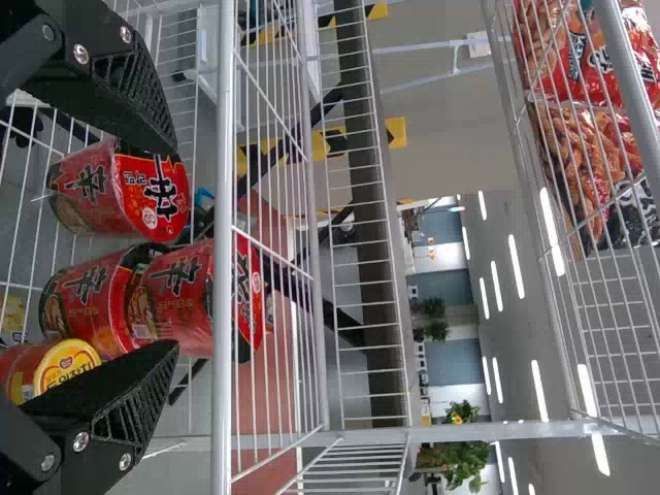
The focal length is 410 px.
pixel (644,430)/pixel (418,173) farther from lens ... Pixel (418,173).
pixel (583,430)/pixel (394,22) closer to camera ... Pixel (583,430).
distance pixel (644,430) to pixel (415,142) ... 143 centimeters.
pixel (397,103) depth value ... 167 centimeters.
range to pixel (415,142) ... 169 centimeters.
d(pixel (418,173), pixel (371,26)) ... 70 centimeters.
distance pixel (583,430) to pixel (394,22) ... 183 centimeters.
